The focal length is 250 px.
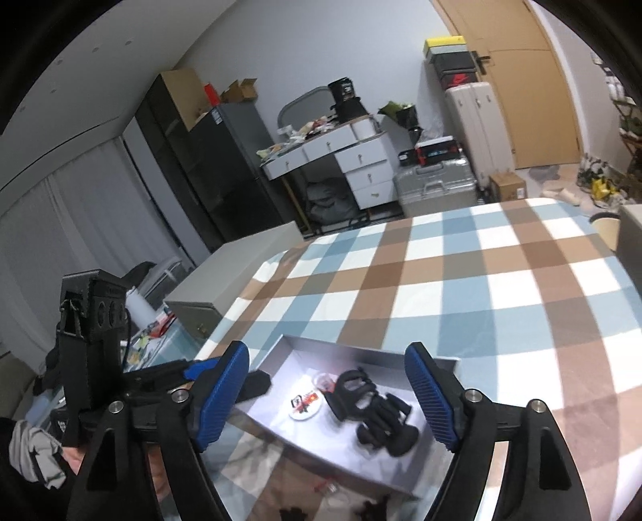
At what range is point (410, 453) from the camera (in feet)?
0.509

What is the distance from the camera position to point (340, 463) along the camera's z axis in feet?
0.560

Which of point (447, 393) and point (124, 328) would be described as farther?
point (124, 328)

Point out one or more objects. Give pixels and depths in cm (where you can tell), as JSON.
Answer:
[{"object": "red charm", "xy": [324, 381], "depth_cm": 24.6}, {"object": "shallow grey box", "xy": [401, 359]}, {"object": "red flag", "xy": [306, 406], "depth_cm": 23.3}]

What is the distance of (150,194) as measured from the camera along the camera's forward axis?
2523 mm

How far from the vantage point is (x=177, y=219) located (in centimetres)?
265.9

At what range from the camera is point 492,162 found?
1142 millimetres

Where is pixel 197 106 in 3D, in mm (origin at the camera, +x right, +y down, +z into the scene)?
(-1344, -1764, 1817)

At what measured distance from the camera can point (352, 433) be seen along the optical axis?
194 millimetres

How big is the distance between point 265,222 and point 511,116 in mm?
2337

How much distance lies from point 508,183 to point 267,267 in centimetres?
126.2

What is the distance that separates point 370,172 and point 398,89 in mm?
784

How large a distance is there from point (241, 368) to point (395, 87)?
2.101 metres

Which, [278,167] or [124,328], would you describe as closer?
[124,328]

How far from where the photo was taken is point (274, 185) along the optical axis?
1990mm

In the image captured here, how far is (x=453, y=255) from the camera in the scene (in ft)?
1.121

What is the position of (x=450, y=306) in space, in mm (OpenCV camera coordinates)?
(145, 33, 267)

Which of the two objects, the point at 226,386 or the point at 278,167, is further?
the point at 278,167
